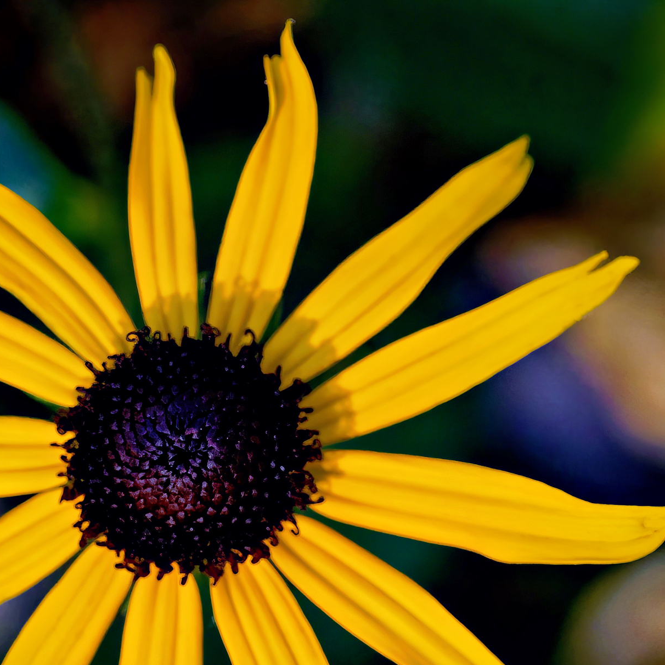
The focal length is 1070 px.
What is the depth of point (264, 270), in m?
0.085
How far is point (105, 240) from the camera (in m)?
0.109
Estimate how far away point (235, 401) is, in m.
0.082
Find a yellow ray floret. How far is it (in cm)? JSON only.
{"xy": [483, 508], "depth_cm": 7.9}
